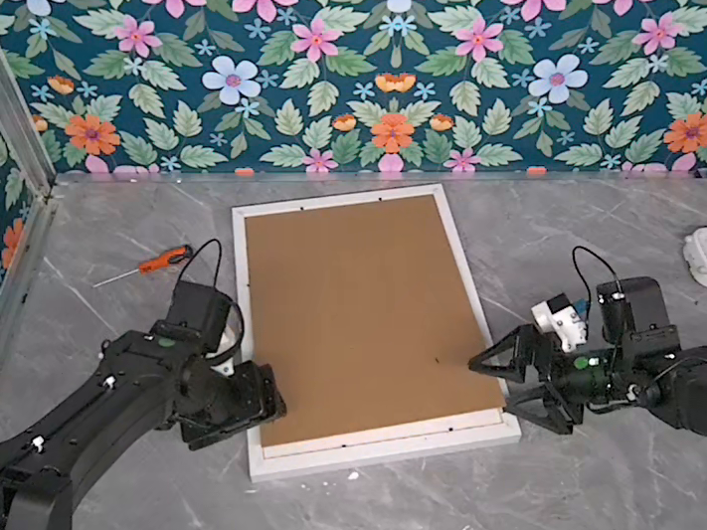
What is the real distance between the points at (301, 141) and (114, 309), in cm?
40.0
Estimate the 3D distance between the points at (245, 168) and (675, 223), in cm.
71.3
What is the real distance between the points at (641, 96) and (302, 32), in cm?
53.8
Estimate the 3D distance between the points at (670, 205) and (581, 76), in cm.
26.7
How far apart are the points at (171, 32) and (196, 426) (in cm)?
56.4
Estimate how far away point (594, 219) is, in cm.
116.4
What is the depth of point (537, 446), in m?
0.931
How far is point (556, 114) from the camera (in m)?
1.166
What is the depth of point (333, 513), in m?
0.879
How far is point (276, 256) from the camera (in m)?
1.085
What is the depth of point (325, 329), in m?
0.997
